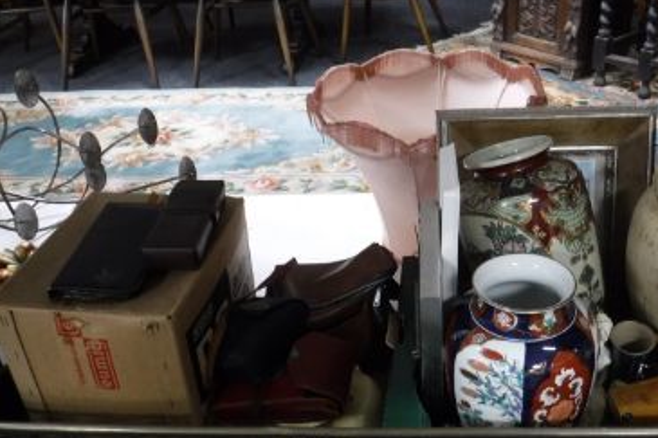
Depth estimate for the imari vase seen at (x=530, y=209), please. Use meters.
1.72 m
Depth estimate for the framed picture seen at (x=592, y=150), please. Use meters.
1.88 m
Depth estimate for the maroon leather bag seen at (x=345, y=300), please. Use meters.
1.86 m
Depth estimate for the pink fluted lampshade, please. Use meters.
2.22 m
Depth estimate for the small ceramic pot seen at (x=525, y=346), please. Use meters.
1.53 m
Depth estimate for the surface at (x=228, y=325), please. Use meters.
1.74 m
